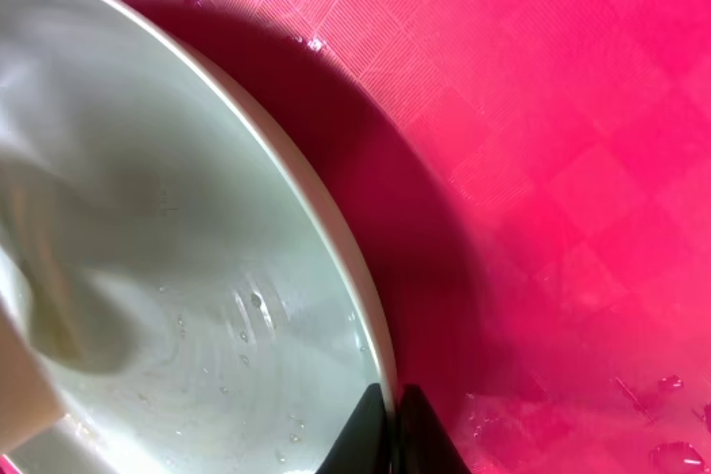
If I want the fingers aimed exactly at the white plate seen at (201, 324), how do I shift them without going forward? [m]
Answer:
left 0.051 m, up 0.003 m
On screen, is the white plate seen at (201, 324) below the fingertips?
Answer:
no
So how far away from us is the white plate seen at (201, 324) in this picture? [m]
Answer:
0.117 m
